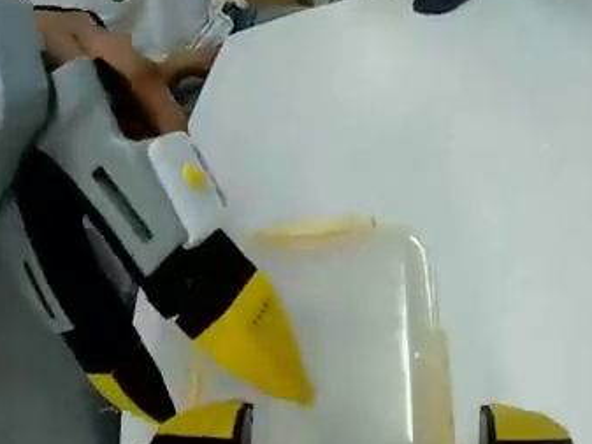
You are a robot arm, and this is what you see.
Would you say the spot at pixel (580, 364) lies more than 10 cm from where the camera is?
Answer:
Yes.
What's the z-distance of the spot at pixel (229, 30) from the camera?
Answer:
Roughly 83.5 cm from the viewpoint.
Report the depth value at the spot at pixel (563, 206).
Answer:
Looks like 21.8 cm.
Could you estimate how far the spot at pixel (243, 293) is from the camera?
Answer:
It's roughly 11.1 cm from the lens.
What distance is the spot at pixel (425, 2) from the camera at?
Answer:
Around 43.0 cm.
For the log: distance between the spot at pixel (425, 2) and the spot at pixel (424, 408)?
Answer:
Around 49.6 cm.
